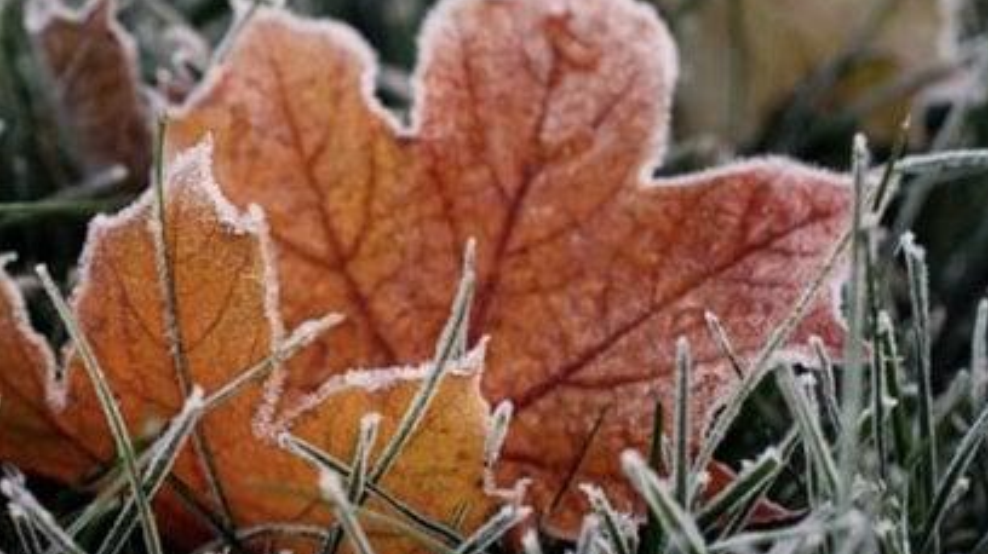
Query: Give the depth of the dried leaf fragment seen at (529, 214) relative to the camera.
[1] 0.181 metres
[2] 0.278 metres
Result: [2] 0.278 metres
